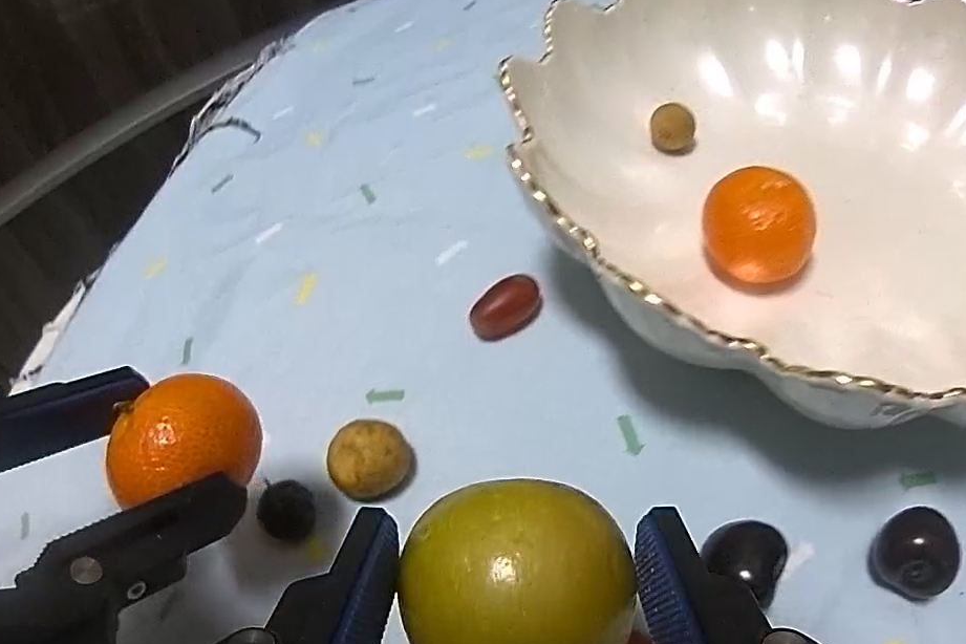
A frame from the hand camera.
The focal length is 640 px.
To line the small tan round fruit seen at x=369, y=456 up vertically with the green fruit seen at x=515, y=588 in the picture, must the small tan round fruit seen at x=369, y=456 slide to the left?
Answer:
no
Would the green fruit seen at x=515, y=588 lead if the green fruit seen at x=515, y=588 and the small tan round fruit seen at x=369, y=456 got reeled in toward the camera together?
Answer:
yes
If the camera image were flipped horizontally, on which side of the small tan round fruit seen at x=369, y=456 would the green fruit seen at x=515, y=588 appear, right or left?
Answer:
left
